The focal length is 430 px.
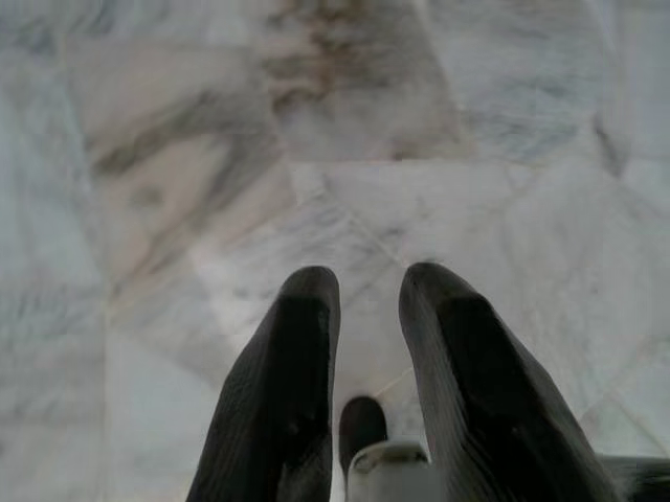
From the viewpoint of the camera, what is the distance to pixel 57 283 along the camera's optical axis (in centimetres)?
65.9

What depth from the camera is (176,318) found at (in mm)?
663

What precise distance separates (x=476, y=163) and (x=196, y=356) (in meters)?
0.594

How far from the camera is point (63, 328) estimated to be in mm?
648

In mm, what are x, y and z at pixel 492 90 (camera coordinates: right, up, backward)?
(302, 321, -828)

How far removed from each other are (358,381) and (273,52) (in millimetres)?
627

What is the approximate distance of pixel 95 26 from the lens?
2.718ft

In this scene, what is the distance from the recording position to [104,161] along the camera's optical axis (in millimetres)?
726

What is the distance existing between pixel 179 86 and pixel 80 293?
419 mm

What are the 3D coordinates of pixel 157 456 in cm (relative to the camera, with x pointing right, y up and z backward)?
(-27.0, -30.2, -62.6)

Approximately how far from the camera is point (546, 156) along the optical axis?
2.649ft

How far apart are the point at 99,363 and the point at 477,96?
2.670ft

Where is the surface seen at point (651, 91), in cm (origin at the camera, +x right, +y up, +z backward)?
(63.3, 32.9, -85.2)

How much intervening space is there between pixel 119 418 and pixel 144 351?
0.102 meters

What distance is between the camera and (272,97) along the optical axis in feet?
2.576

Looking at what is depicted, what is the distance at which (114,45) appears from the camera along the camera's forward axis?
822 millimetres

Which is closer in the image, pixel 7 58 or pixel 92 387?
pixel 92 387

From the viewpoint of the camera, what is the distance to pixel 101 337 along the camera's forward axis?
0.650m

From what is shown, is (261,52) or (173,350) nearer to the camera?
(173,350)

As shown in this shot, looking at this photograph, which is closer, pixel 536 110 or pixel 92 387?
pixel 92 387

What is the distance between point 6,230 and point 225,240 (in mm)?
344
